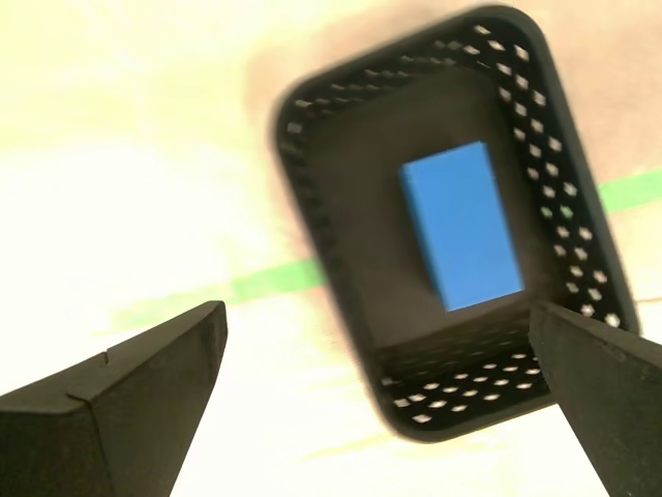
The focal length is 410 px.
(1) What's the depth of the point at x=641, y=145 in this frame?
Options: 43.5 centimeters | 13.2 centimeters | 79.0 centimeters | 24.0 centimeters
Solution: 24.0 centimeters
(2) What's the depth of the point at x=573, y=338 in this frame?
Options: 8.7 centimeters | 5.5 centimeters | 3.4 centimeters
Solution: 8.7 centimeters
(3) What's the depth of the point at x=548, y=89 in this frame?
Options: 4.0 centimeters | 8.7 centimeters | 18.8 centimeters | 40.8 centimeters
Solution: 18.8 centimeters
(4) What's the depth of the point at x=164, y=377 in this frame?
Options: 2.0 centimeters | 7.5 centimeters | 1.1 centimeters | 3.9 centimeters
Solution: 7.5 centimeters
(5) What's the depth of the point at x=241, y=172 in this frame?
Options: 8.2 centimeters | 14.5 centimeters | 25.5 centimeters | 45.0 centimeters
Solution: 25.5 centimeters
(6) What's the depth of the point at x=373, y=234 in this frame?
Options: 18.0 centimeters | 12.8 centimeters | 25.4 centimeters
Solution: 25.4 centimeters
